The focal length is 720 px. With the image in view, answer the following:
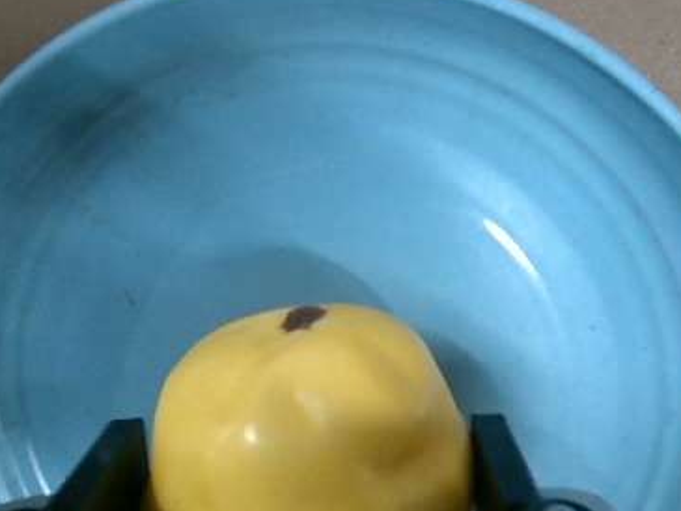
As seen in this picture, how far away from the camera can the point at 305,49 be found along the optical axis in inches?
5.94

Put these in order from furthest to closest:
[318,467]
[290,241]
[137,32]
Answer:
[290,241] → [137,32] → [318,467]

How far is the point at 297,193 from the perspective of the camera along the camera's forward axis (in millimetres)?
163

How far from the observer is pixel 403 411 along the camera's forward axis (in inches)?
5.12

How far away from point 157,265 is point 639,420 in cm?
11.4

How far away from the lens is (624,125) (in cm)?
14.4

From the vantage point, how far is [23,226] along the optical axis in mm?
164

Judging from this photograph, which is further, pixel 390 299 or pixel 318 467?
pixel 390 299

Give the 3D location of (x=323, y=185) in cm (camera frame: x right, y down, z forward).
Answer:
(-0.4, -1.6, 16.2)

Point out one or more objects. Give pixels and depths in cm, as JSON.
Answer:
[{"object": "blue plate", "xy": [349, 151], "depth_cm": 15.9}, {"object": "potato", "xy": [306, 431], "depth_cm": 12.5}]

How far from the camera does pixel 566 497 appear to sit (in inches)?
4.56

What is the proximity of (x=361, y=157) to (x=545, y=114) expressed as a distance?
4.0 centimetres

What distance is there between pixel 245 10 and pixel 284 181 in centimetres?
3.8

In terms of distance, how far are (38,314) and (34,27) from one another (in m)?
0.069

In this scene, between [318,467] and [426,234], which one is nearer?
[318,467]

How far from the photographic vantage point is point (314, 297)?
0.167 metres

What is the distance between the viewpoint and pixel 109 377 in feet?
0.574

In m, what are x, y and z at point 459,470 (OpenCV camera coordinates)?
(0.023, 0.041, 0.137)
